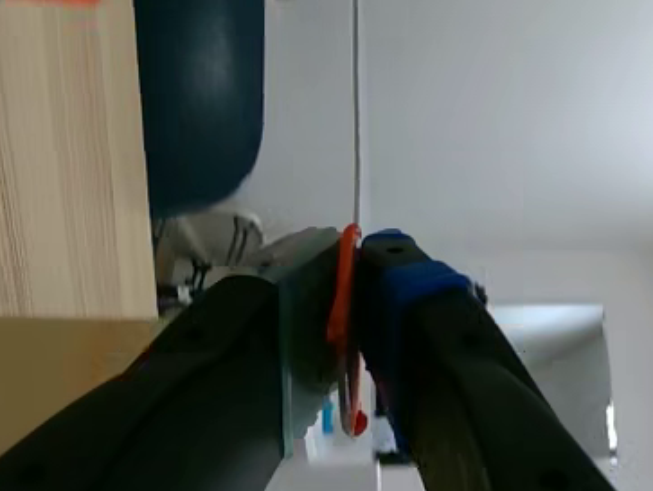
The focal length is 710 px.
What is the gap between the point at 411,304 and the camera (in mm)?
101

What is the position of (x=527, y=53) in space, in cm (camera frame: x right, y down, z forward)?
(43.9, -42.2, 148.9)

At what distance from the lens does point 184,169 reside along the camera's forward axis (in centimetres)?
59.5

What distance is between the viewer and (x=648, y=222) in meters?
2.31

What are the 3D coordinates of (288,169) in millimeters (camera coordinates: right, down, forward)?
(-105, -221, 2081)

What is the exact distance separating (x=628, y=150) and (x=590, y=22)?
59.4cm

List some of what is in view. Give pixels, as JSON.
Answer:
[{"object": "paddle", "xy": [357, 96]}]

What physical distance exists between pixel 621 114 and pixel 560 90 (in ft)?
0.66

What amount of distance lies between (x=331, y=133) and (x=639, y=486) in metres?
1.65

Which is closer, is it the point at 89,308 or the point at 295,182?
the point at 89,308

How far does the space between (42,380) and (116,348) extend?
0.03 metres

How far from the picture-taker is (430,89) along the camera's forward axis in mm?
1646

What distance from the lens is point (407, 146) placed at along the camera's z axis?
6.287 ft

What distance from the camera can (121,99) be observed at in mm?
501

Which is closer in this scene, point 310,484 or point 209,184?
point 209,184

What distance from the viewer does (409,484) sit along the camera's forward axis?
229.8 cm

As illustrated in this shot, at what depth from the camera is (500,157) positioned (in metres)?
1.94
